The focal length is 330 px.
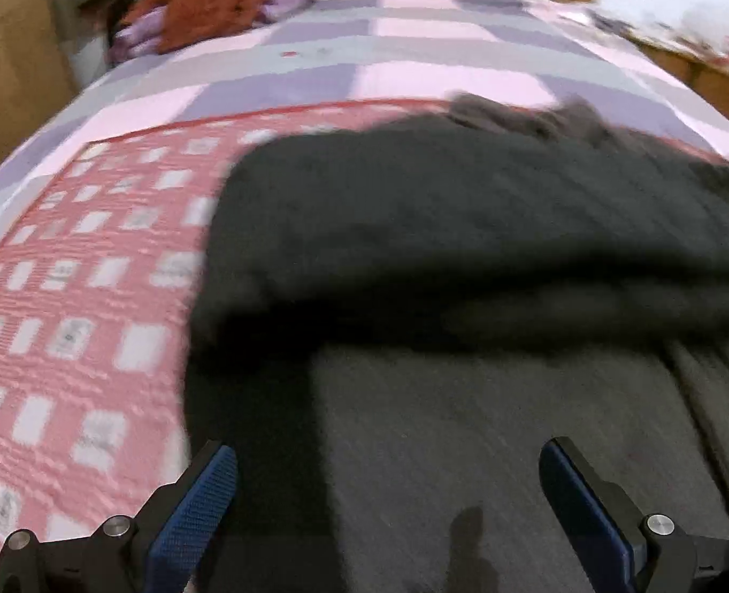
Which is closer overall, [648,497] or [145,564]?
[145,564]

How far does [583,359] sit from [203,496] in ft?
0.649

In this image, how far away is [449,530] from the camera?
125mm

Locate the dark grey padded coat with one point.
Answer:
(496, 223)

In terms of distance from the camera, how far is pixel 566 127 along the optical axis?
25.3cm

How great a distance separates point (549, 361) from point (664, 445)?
9.7 centimetres

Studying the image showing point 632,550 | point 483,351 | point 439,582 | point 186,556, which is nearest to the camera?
point 632,550

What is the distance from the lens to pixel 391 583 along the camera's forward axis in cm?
11.0

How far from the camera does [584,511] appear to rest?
6.2cm

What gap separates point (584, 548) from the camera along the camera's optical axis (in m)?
0.056

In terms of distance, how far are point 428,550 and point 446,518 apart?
0.71 inches

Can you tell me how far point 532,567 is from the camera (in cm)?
10.8

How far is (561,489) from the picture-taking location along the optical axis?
0.077 metres

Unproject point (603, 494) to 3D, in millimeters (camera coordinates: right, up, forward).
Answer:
(61, -50, 60)

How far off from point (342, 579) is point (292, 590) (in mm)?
24

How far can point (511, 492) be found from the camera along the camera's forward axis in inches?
5.31

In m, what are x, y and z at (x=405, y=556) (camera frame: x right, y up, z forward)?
(0.017, -0.115, 0.118)

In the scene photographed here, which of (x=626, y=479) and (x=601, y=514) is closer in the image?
(x=601, y=514)
